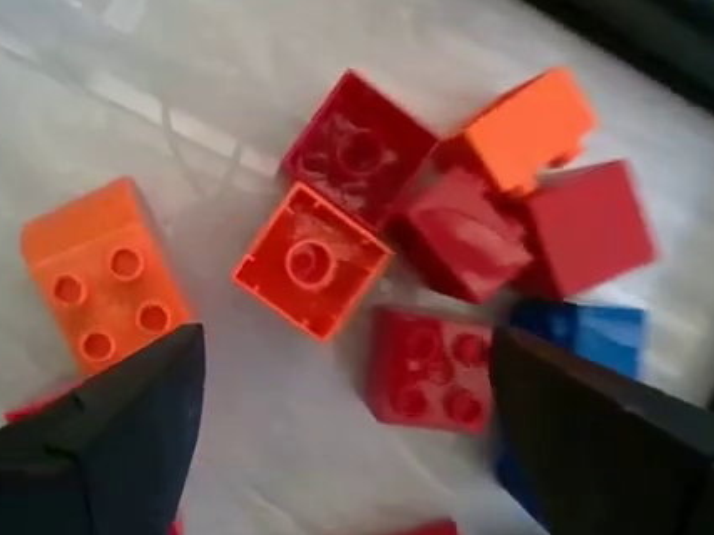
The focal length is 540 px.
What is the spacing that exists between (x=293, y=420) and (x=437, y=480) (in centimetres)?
5.0

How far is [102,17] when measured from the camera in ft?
0.496

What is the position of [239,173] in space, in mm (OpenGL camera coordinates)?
(-35, 28, -161)

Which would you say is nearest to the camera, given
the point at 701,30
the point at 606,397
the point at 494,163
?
the point at 606,397

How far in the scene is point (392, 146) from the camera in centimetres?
14.9

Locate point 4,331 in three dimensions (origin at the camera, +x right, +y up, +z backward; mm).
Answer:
(-104, -19, -149)

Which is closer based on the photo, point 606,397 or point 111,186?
point 606,397

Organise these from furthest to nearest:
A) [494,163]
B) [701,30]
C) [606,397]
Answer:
[701,30]
[494,163]
[606,397]

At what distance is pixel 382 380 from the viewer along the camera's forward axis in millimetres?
157

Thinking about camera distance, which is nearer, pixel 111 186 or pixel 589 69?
pixel 111 186

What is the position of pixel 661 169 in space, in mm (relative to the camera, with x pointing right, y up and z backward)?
(97, 32, -186)

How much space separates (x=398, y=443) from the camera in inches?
6.82

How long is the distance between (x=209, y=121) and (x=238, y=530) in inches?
4.94

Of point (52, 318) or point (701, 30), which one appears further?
point (701, 30)

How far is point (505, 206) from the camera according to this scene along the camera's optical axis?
0.147 m

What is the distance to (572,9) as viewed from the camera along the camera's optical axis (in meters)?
0.172

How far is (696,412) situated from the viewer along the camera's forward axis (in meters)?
0.074

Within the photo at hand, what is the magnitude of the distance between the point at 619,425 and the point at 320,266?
85 millimetres

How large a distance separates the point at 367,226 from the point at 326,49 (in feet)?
0.194

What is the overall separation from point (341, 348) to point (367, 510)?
52mm

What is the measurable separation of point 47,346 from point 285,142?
9.3 centimetres

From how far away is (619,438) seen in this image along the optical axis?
0.076m

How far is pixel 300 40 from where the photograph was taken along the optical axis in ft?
0.533
